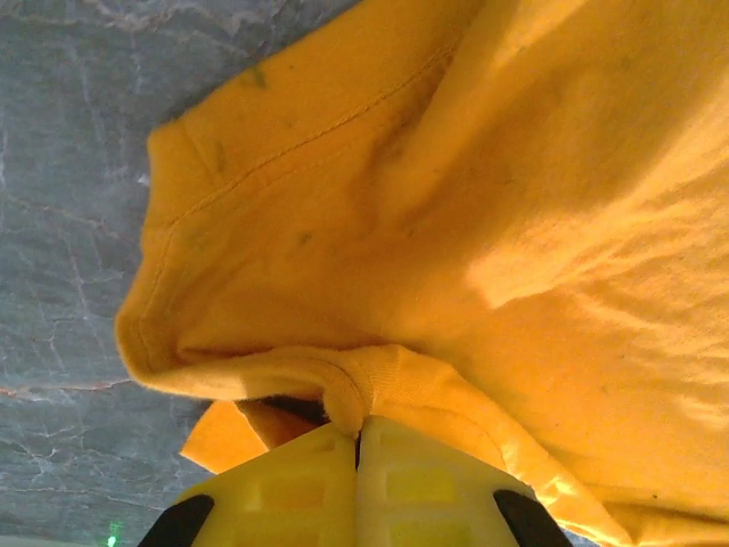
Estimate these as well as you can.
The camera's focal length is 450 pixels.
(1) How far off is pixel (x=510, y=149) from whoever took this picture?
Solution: Looks like 112 millimetres.
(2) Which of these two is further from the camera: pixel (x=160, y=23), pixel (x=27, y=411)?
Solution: Pixel (x=27, y=411).
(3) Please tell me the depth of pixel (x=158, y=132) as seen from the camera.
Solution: 109 millimetres, roughly.
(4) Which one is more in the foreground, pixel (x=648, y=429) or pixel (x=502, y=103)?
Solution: Pixel (x=502, y=103) is closer.
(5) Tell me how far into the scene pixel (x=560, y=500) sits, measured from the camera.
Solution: Depth: 203 millimetres.
